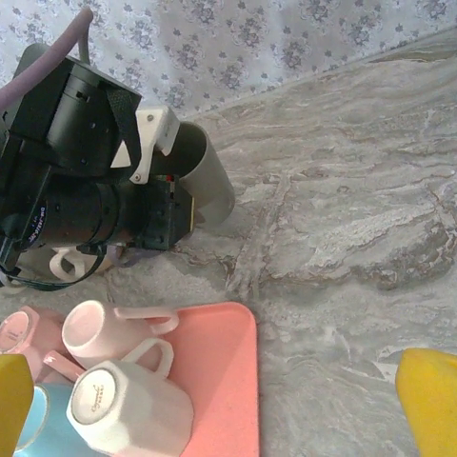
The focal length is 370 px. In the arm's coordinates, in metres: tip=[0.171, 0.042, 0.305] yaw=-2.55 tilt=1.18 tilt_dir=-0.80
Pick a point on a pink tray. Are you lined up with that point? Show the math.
Pink tray: at (224, 381)
Going straight down, the gripper lands: below the image
Gap right in the image ≈ -0.108 m
Gap up in the image ≈ 0.096 m
Image right, in the arm's axes = (cos(yaw), sin(yaw)) = (cos(-2.55), sin(-2.55)) = (-0.830, -0.558)
Image up, in the arm's axes = (-sin(yaw), cos(yaw)) = (0.558, -0.830)
Move = gap right × image right + gap up × image up = -0.108 × (-0.830, -0.558) + 0.096 × (0.558, -0.830) = (0.143, -0.019) m
Goal = tip + move = (0.171, 0.042) + (0.143, -0.019) = (0.314, 0.023) m
Distance to move = √(0.143² + (-0.019)²) = 0.144 m
Lined up (within 0.02 m)? 0.144 ≥ 0.02, so no
